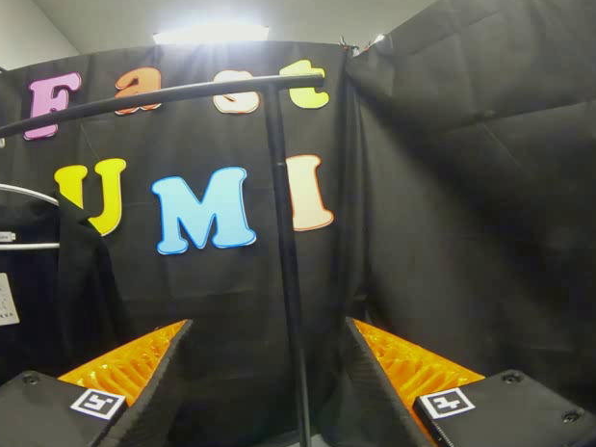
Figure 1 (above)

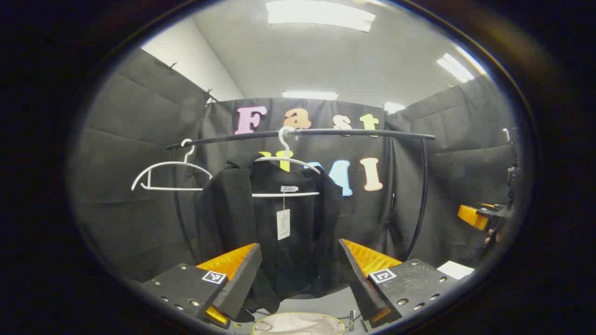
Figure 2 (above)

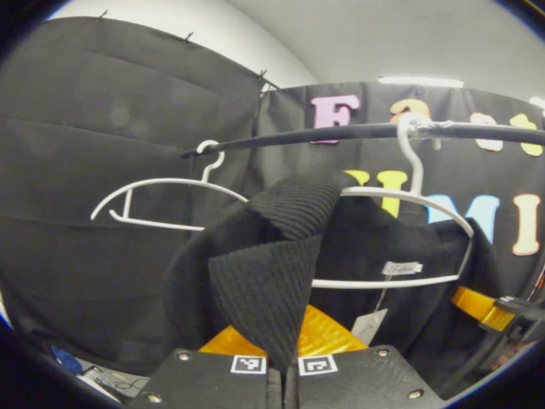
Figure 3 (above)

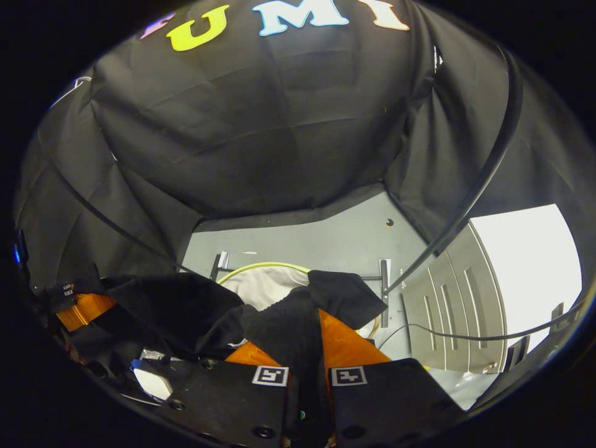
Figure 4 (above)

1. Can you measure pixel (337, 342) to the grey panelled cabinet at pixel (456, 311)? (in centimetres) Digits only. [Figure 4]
38.7
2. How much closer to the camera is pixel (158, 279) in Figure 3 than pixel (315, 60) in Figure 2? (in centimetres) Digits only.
117.4
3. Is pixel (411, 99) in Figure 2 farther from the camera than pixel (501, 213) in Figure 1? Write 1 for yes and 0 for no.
1
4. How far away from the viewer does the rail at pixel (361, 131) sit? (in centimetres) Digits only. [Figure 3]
22.9
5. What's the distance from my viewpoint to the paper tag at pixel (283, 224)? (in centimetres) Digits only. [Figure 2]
38.9
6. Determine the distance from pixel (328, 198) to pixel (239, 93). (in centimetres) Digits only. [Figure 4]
66.8
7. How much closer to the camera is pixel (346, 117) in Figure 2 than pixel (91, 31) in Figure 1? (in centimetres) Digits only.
82.1
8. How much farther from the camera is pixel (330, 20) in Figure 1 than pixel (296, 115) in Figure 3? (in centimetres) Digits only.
124.9
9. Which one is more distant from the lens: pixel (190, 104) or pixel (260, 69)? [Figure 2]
pixel (260, 69)
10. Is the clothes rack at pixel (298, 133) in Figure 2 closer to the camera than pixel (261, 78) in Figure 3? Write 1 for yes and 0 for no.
1
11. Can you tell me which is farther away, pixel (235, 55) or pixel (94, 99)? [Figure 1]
pixel (235, 55)
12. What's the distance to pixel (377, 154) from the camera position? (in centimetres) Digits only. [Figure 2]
126.4
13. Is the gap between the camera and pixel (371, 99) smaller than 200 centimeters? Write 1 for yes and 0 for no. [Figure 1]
1
